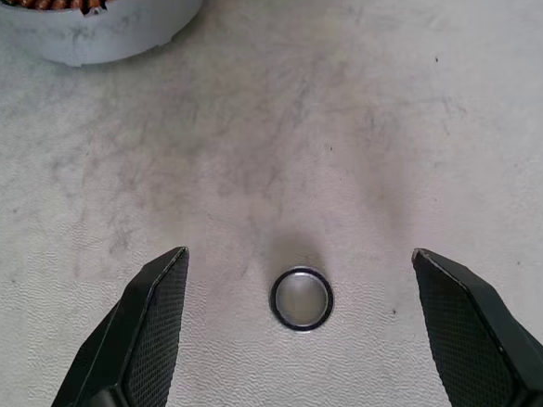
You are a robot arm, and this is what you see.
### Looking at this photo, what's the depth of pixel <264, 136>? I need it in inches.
6.3 inches

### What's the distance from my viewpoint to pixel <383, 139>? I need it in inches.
6.3 inches

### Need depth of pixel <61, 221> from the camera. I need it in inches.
5.7 inches

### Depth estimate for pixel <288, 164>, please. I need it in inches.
6.1 inches

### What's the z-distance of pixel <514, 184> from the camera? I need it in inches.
6.0 inches

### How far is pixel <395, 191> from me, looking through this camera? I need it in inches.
5.9 inches

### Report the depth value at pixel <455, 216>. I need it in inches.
5.8 inches

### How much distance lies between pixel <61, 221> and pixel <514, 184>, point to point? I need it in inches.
7.4 inches

